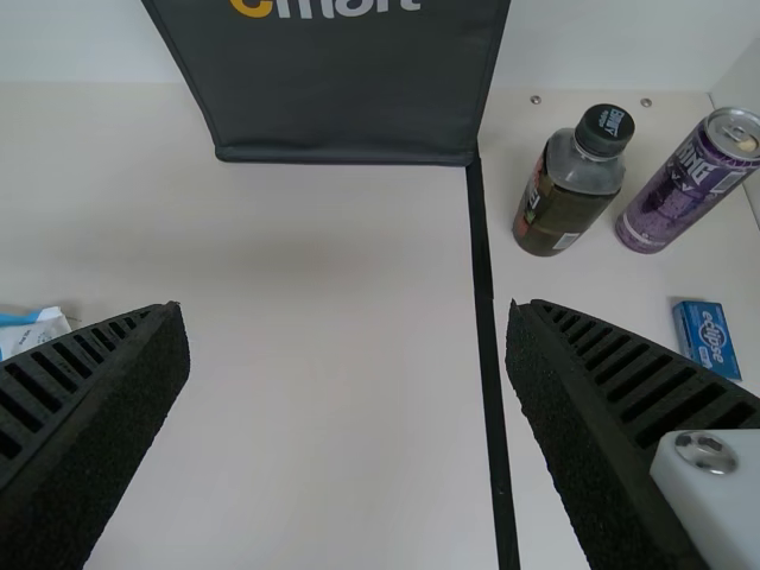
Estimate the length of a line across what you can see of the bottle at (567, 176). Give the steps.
Real size: about 7.0 cm
Opposite edges: (536, 163), (613, 197)
Size in pixels = sqrt((613 - 536)^2 + (197 - 163)^2) = 84 px
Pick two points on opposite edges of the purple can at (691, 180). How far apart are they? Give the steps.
Real size: about 5.7 cm
Opposite edges: (671, 156), (713, 206)
Size in pixels = sqrt((713 - 671)^2 + (206 - 156)^2) = 65 px
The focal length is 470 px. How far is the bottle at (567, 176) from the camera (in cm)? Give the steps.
Depth = focal length * real size / size in pixels = 470 * 7.0 / 84 = 39.2 cm
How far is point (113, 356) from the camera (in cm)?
8.7
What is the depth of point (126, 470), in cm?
8.4
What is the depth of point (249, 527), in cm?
38.4
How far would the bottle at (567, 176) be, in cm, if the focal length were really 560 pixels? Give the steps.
Depth = focal length * real size / size in pixels = 560 * 7.0 / 84 = 46.7 cm
